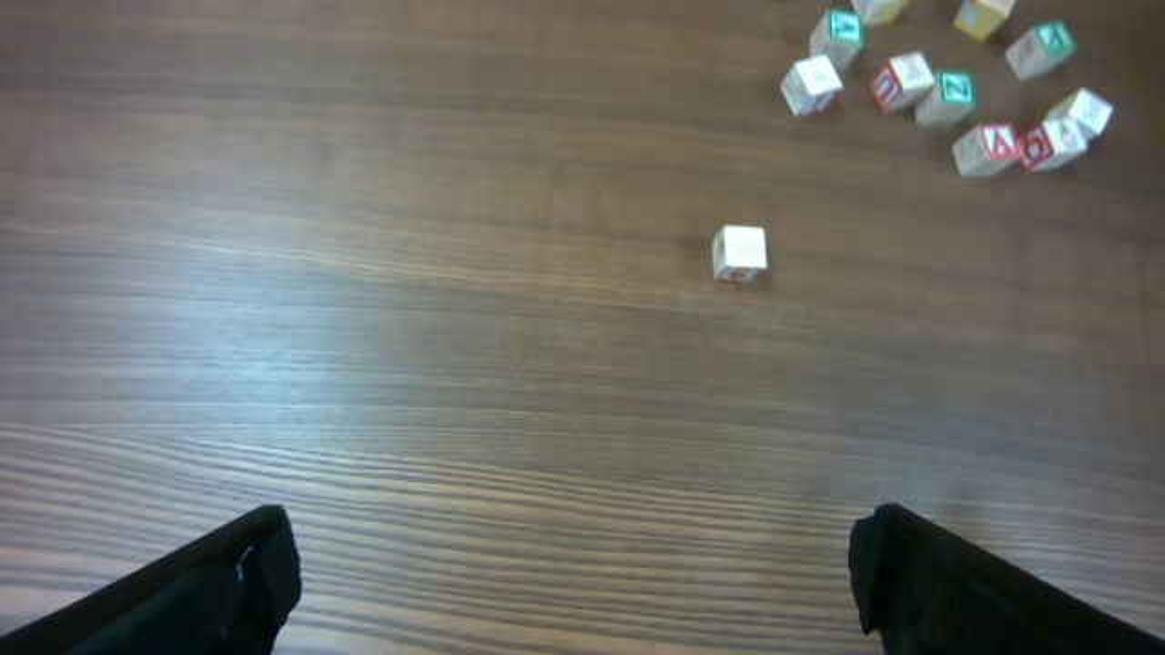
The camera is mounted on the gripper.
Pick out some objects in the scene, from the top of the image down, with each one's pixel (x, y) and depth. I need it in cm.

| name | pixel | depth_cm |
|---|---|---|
| white letter cube | [840, 35] | 46.7 |
| white letter cube | [1045, 46] | 48.6 |
| white letter cube | [905, 79] | 46.3 |
| white letter cube | [810, 84] | 45.1 |
| white letter cube | [952, 97] | 46.3 |
| white letter cube | [1087, 108] | 47.3 |
| white letter cube | [1056, 142] | 46.1 |
| white letter cube | [987, 150] | 45.4 |
| white letter cube | [738, 251] | 40.9 |

